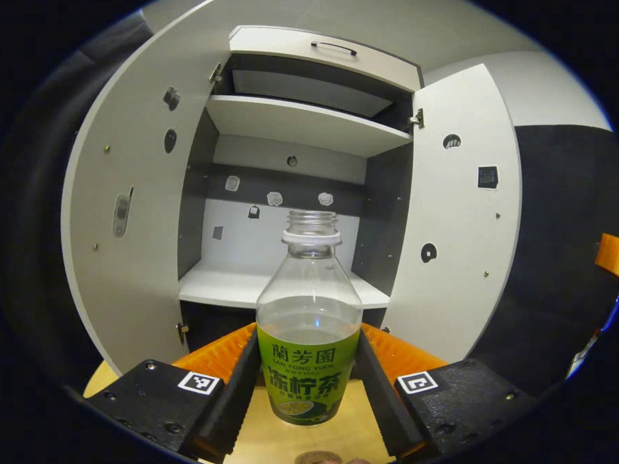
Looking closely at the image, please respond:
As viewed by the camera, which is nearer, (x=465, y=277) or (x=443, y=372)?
(x=443, y=372)

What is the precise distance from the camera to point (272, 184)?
2.119 ft

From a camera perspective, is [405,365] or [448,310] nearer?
[405,365]

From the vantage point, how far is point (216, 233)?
619 mm

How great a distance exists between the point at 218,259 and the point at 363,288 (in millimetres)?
438

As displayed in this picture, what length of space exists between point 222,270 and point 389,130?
0.595 m

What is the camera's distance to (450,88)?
29.1cm

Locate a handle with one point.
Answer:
[333,47]

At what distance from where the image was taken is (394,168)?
1.771 feet

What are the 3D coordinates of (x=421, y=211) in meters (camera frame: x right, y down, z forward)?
(0.229, -0.048, 0.405)

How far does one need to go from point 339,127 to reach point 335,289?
48.9 centimetres

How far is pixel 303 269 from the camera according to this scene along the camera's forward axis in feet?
0.376

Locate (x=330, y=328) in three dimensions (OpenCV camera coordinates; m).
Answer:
(0.010, 0.055, 0.100)

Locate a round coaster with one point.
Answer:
[316,460]

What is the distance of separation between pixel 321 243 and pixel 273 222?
557mm

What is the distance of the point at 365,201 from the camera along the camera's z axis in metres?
0.695

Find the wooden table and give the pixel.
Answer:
(255,446)

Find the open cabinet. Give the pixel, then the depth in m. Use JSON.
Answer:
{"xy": [289, 186], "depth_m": 0.660}

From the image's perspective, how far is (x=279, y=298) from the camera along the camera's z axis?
0.362ft

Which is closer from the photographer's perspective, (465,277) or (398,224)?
(465,277)

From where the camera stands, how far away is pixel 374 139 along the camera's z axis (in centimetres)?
51.3
